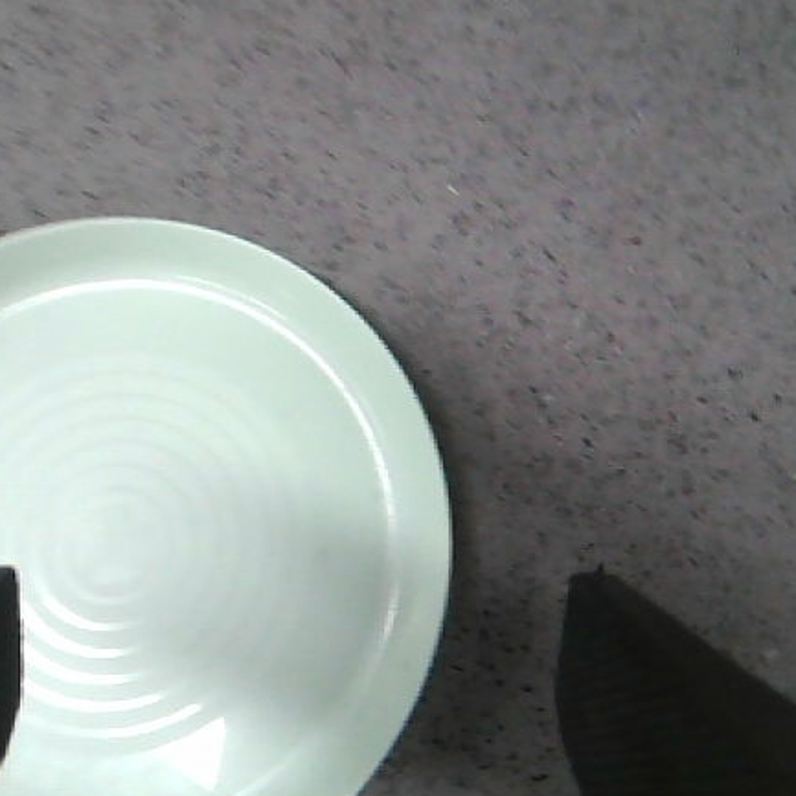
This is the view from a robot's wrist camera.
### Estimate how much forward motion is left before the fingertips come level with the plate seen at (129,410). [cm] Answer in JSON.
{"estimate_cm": 15.4}

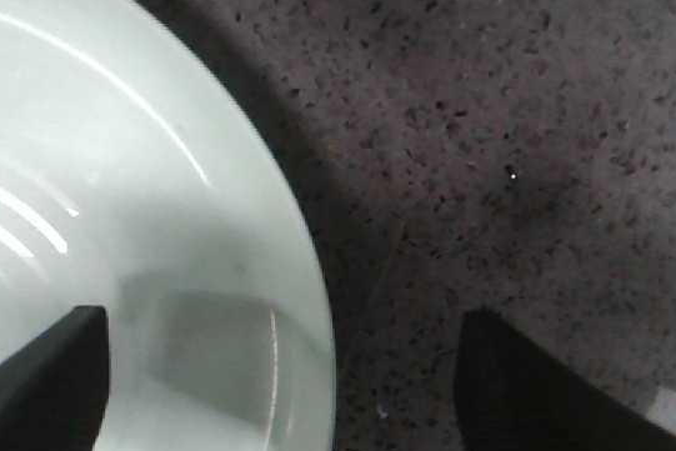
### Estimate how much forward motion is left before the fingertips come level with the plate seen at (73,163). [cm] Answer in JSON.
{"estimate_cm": 3.0}

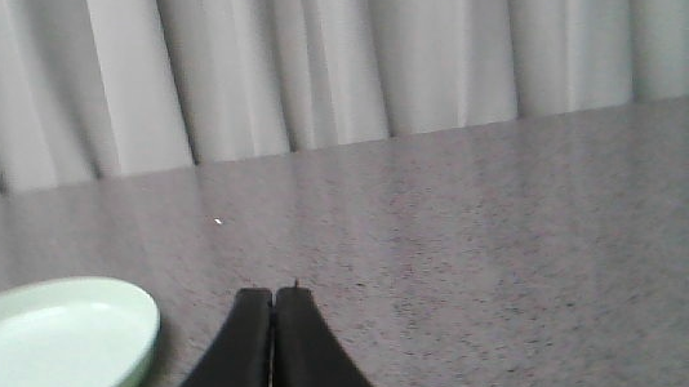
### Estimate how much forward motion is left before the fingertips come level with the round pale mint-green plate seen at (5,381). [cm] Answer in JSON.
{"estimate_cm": 21.2}

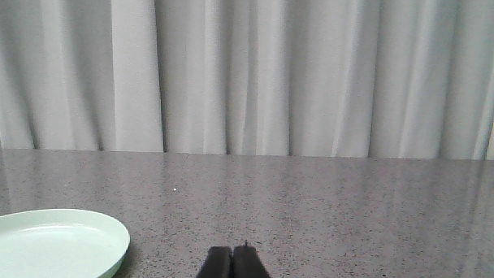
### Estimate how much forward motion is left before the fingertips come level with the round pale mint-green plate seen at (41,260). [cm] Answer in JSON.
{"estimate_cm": 22.5}

